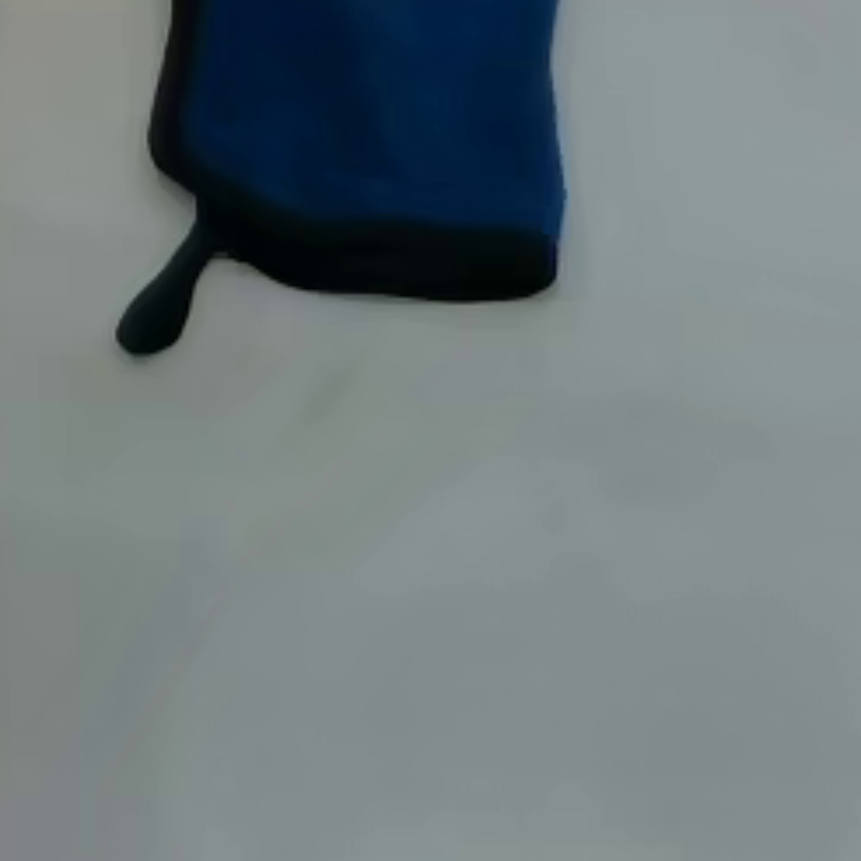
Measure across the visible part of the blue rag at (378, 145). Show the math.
True size ≈ 11.1 cm
Edges: (151, 134), (556, 154)
Apparent size = √((556 − 151)² + (154 − 134)²) = 405 px
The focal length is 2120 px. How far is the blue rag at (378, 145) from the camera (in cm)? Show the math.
Depth = focal length × true size ÷ apparent size = 2120 × 11.1 ÷ 405 = 58.1 cm
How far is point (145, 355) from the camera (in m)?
0.557
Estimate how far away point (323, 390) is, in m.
0.552
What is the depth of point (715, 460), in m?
0.542
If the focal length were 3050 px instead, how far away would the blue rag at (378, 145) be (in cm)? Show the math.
Depth = focal length × true size ÷ apparent size = 3050 × 11.1 ÷ 405 = 83.6 cm
